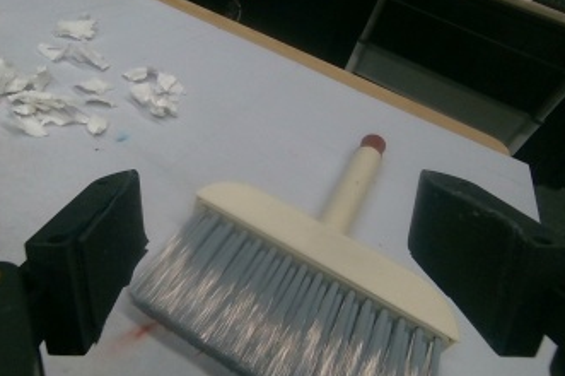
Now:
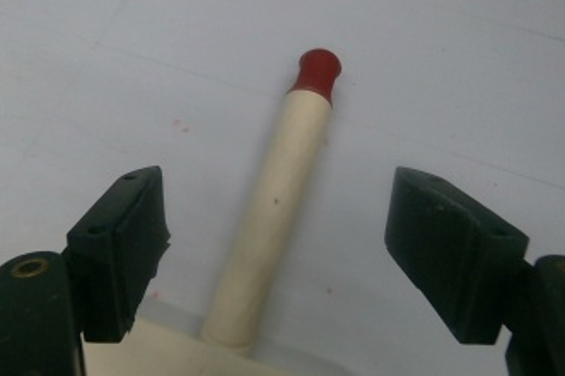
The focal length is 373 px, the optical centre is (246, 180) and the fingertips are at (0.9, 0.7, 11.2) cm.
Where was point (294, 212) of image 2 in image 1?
[362, 199]
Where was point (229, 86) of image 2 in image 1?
[320, 142]
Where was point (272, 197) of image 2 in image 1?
[355, 180]
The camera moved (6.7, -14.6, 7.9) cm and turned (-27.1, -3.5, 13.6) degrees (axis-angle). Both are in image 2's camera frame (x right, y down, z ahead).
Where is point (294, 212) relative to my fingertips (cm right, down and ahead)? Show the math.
In image 1: (362, 199)
Lens distortion: small
With the camera's turn undone = (362, 199) rotated by (27.1, 3.5, -13.6) degrees = (381, -24)
Disparity in y = -24 − 212 = -236 px
Pixels from centre = -24 − 180 = -204 px
Depth = (focal length × move down − pixels from centre × move ahead) ÷ disparity = (373 × (-14.6) − (-204) × 7.9) ÷ (-236) = (-5445.8 − (-1611.6)) ÷ (-236) = -3834.2 ÷ (-236) = 16.2 cm
Right of the camera = (x − centre x) × depth ÷ focal length = (294 − 246) × 16.2 ÷ 373 = 2.1 cm
Down from the camera = (y − centre y) × depth ÷ focal length = (212 − 180) × 16.2 ÷ 373 = 1.4 cm
Offset = (right, down, depth) − fingertips = (2.1, 1.4, 16.2) − (0.9, 0.7, 11.2) = (1.2, 0.7, 5.0) cm
Is that point where the fingertips would close? no
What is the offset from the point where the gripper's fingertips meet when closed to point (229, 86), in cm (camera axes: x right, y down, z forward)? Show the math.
In image 1: (320, 142)
Lens distortion: small
With the camera's turn undone = (320, 142) rotated by (27.1, 3.5, -13.6) degrees = (324, -87)
Disparity in y = -87 − 86 = -173 px
Pixels from centre = -87 − 180 = -267 px
Depth = (focal length × move down − pixels from centre × move ahead) ÷ disparity = (373 × (-14.6) − (-267) × 7.9) ÷ (-173) = (-5445.8 − (-2109.3)) ÷ (-173) = -3336.5 ÷ (-173) = 19.3 cm
Right of the camera = (x − centre x) × depth ÷ focal length = (229 − 246) × 19.3 ÷ 373 = -0.9 cm
Down from the camera = (y − centre y) × depth ÷ focal length = (86 − 180) × 19.3 ÷ 373 = -4.9 cm
Offset = (right, down, depth) − fingertips = (-0.9, -4.9, 19.3) − (0.9, 0.7, 11.2) = (-1.8, -5.6, 8.1) cm
Is that point where the fingertips would close? no
